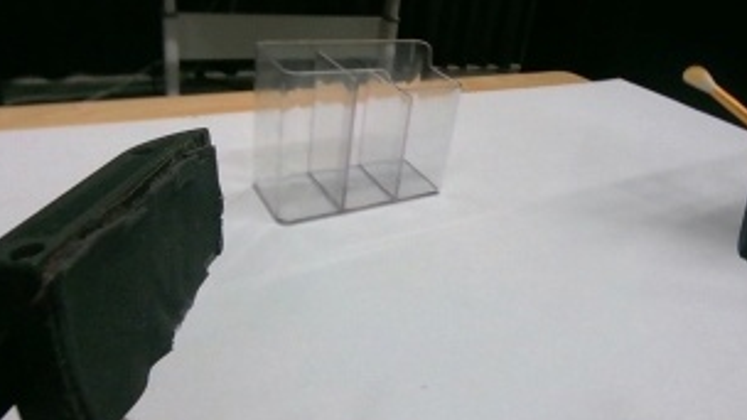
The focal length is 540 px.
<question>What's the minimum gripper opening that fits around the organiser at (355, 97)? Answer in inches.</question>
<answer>~5.2 inches</answer>
